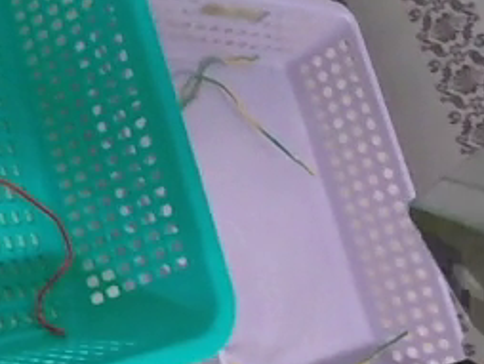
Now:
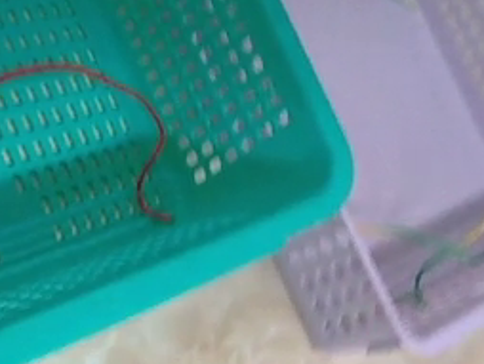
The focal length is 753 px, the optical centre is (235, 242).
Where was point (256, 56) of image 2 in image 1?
[166, 200]
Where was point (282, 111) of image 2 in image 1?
[182, 253]
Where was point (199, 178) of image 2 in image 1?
[96, 299]
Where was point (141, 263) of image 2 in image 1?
out of view
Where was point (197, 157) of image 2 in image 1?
[97, 280]
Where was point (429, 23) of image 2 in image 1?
[326, 189]
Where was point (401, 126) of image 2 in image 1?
[287, 277]
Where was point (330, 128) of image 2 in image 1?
[221, 278]
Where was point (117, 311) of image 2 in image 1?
out of view
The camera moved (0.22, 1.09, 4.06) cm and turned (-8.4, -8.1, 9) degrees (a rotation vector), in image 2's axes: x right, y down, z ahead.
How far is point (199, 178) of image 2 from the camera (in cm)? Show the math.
In image 1: (96, 299)
Lens distortion: small
Corrected for the turn = (96, 299) rotated by (8.4, 8.1, -9) degrees = (206, 201)
Shift in y = 201 - 178 = 23 px
Pixels from centre = 201 - 242 = -41 px
Depth = (focal length × move down - pixels from centre × move ahead) / shift = (753 × 1.09 - (-41) × 4.06) / 23 = (820.77 - (-166.46)) / 23 = 987.23 / 23 = 42.9 cm
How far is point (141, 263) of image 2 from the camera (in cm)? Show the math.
In image 1: out of view, so can't triangulate
Depth ≈ 31.1 cm
